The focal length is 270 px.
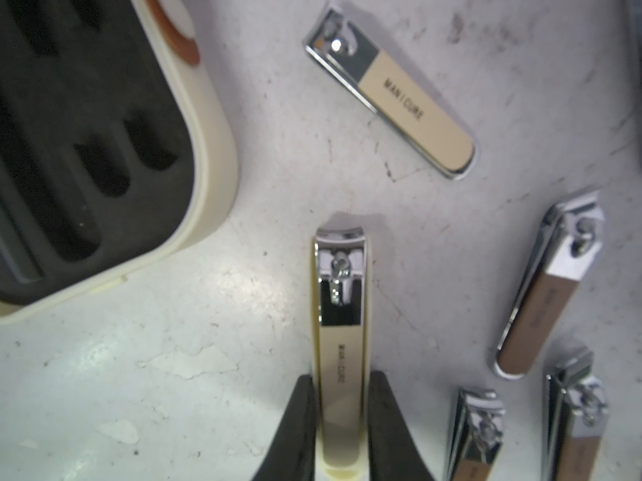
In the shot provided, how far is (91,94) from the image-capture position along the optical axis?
75 mm

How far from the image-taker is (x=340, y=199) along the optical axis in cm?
8.5

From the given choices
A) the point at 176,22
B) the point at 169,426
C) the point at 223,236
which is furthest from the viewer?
the point at 169,426

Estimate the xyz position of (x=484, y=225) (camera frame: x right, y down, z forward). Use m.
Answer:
(0.051, -0.004, 0.081)

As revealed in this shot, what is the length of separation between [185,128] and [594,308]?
0.432 ft

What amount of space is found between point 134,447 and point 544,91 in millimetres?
192

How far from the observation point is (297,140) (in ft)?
0.271

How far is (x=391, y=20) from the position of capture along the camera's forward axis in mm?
73

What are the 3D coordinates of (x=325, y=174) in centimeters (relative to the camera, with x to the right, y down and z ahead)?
(0.2, -1.9, 8.4)

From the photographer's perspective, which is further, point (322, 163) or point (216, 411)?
point (216, 411)

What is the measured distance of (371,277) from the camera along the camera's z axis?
89 millimetres

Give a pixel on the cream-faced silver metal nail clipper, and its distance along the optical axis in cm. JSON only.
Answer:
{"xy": [340, 308], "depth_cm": 7.7}

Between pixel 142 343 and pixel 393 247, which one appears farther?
pixel 142 343

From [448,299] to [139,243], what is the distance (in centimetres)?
9.6

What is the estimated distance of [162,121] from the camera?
7.3cm

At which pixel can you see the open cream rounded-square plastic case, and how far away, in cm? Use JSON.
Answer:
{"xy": [213, 174], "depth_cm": 7.4}

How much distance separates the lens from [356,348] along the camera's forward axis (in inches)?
3.16

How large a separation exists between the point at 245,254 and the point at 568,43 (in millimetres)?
110

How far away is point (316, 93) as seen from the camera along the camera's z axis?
0.079 metres
